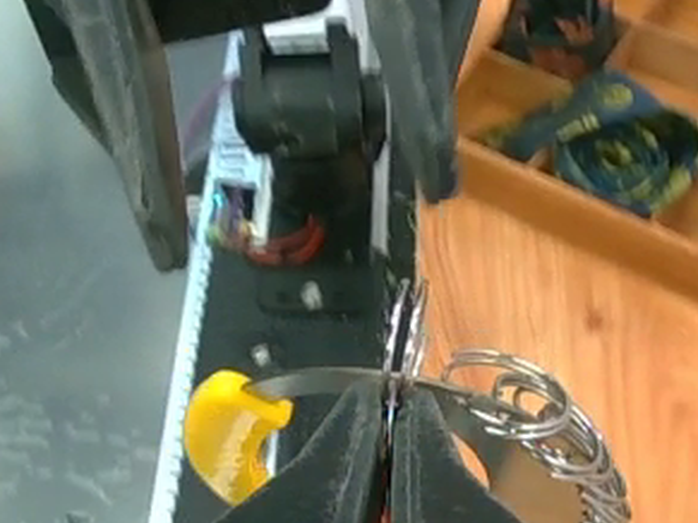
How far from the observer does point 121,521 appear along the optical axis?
0.536 metres

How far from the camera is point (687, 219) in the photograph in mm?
619

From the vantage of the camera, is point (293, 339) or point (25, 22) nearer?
point (293, 339)

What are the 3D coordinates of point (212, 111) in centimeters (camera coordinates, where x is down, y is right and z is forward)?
(-11.2, -10.1, 71.3)

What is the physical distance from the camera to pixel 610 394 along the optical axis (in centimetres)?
55.9

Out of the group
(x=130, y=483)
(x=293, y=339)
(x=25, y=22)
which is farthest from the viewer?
(x=25, y=22)

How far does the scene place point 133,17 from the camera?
145 mm

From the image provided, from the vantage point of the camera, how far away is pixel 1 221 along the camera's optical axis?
0.666 metres

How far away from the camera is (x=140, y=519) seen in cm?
53.6

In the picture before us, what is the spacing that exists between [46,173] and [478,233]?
1.021ft

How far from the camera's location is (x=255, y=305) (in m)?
0.610

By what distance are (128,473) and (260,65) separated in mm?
246

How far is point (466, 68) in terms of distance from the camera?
66.4cm

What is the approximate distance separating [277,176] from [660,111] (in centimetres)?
25.1

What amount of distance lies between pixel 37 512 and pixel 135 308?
141mm

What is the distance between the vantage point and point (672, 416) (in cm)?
54.7

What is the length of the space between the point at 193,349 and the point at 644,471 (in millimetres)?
285

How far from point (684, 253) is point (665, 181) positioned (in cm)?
5.0

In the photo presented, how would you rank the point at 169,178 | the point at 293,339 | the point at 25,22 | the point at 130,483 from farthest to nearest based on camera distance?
the point at 25,22 → the point at 293,339 → the point at 130,483 → the point at 169,178

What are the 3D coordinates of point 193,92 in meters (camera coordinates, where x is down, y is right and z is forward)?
(-0.128, -0.117, 0.729)

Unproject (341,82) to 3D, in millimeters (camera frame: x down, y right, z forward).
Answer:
(-99, -3, 527)

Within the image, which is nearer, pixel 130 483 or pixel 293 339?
pixel 130 483
